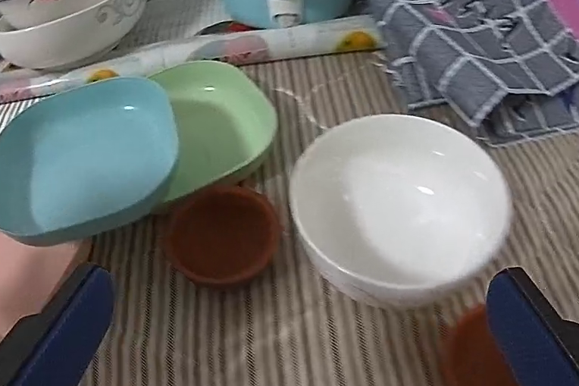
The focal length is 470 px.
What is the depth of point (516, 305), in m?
0.09
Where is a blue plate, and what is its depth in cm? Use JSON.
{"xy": [86, 160], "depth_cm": 31.1}
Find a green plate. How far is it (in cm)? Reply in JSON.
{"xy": [224, 116], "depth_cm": 38.8}
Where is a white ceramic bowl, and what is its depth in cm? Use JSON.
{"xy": [61, 44], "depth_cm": 39.8}
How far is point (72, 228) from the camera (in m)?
0.24
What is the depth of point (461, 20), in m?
0.39
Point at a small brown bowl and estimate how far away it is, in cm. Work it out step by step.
Pixel: (220, 239)
Edges: (164, 236), (280, 236)
Size in the image = 280 − 164 = 116 px
Actual size ≈ 7.1 cm
Depth = focal length × actual size / size in the image = 470 × 7.1 / 116 = 28.8 cm
